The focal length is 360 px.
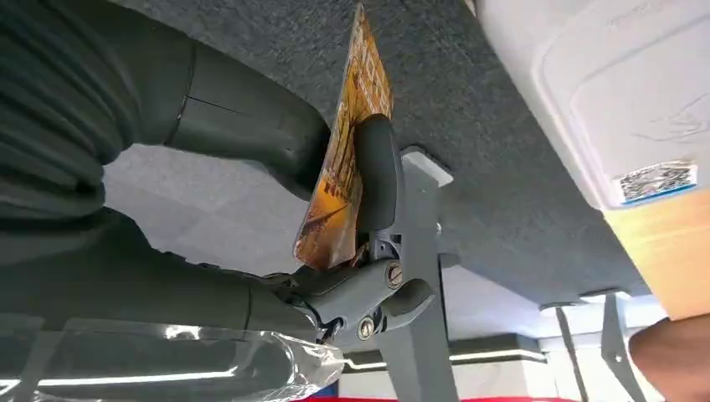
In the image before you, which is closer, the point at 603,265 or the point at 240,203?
the point at 240,203

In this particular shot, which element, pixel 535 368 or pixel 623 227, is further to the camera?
pixel 535 368

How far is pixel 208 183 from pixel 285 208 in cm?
37.8

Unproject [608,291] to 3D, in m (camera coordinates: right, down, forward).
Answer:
(2.131, 0.745, 3.030)

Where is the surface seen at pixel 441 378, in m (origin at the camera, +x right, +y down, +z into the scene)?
(0.263, 0.537, 1.104)

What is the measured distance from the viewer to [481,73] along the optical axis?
1031 millimetres

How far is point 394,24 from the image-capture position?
0.896 meters

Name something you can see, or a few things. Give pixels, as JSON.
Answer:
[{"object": "orange card", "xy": [343, 167]}]

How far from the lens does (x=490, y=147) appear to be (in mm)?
1339

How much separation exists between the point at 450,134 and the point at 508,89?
24.6 cm

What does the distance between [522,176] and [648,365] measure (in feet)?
3.677

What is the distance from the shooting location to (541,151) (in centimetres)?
135.3

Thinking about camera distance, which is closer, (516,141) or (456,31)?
(456,31)

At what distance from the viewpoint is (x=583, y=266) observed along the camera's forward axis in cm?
249.2

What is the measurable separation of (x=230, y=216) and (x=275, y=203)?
0.293 meters

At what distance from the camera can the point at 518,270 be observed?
8.484 feet

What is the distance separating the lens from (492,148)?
133.9 cm

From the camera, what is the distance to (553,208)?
5.791 ft
